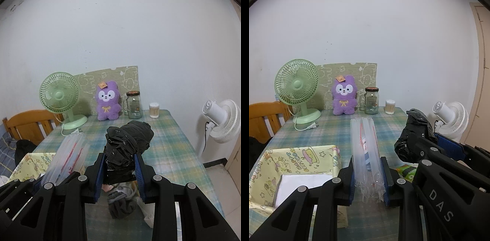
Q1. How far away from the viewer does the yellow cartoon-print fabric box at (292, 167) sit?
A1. 22.1 cm

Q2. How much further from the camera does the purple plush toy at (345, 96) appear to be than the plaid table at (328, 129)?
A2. 10.5 cm

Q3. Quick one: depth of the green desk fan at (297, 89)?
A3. 41.0 cm

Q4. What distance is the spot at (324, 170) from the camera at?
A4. 24.6 cm

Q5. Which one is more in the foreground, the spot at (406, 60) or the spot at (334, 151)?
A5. the spot at (334, 151)

